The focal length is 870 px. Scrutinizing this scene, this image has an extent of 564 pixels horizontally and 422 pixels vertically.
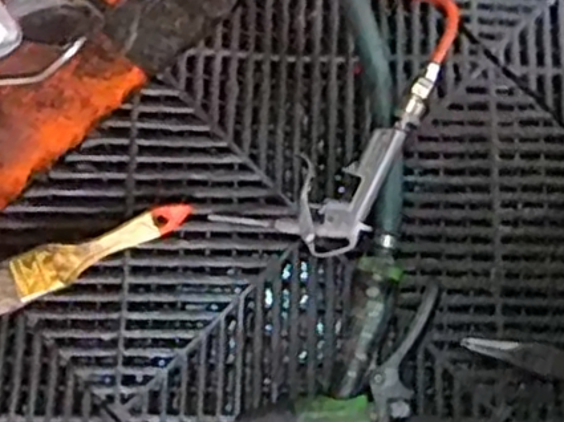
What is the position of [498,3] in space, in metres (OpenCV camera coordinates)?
(0.180, -0.173, 0.713)

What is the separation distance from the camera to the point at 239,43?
70.3 cm

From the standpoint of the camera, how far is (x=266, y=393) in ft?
2.116

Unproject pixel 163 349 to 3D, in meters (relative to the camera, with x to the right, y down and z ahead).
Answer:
(-0.088, 0.103, 0.658)

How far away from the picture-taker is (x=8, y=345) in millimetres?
660

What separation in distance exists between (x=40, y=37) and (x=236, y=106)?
25.2cm

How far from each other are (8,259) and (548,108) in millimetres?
435

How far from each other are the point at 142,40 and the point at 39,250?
0.614 feet

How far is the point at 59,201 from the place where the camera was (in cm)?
67.8

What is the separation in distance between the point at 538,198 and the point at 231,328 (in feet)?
0.852

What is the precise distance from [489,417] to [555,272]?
0.124 meters

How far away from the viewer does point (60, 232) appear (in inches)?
26.48

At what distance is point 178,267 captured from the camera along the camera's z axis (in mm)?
670

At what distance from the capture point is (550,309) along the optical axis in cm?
66.3

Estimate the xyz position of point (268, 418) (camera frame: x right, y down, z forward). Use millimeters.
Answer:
(-9, 148, 631)

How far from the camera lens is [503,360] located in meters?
0.636

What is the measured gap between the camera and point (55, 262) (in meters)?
0.656

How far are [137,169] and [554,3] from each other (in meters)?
0.370
